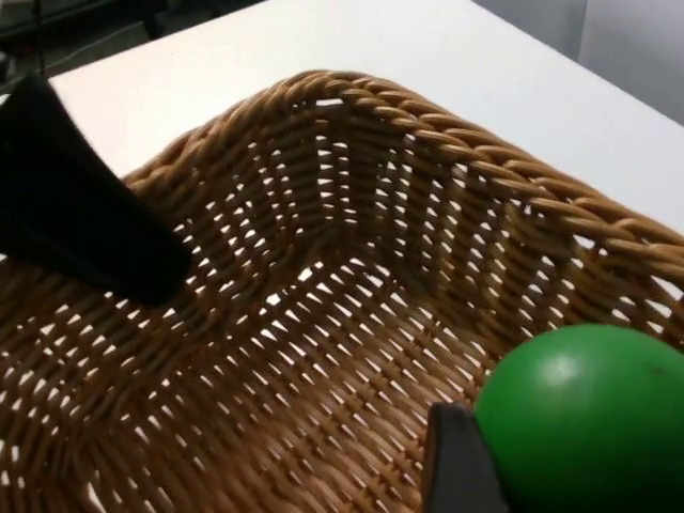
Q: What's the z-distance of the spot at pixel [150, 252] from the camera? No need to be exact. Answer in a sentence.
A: The spot at pixel [150, 252] lies at roughly 0.22 metres from the camera.
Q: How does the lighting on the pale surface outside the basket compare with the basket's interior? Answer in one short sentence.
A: The surface outside is brightly lit, while the basket's interior is darker and shadowed.
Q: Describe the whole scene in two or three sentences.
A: A woven wicker basket with a braided rim sits on a white surface, seen from above and close up. A smooth, rounded green object is at the lower right, and dark gripper fingers reach in from the left and the bottom. No other items can be seen in the visible part of the basket.
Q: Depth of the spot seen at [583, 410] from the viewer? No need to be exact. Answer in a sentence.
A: The camera is separated from the spot seen at [583, 410] by 0.10 metres.
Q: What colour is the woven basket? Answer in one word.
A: Brown
